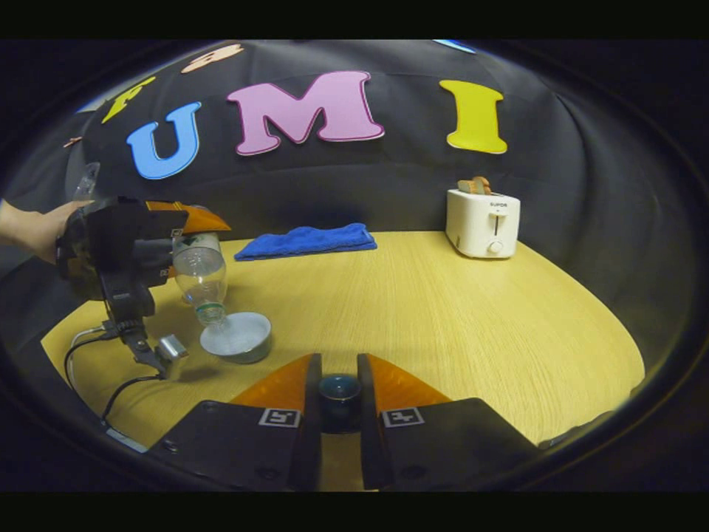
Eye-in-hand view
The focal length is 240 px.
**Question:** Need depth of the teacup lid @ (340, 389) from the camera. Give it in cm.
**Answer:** Estimated at 10.2cm.

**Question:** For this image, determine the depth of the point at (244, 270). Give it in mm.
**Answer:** Approximately 503mm.

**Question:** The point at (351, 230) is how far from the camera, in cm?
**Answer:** It's 63.8cm away.

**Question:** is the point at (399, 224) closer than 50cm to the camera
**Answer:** No

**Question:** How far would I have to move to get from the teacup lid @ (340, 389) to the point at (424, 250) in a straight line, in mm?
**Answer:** I'd say 473mm.

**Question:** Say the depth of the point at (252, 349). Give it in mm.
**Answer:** I'd estimate 226mm.

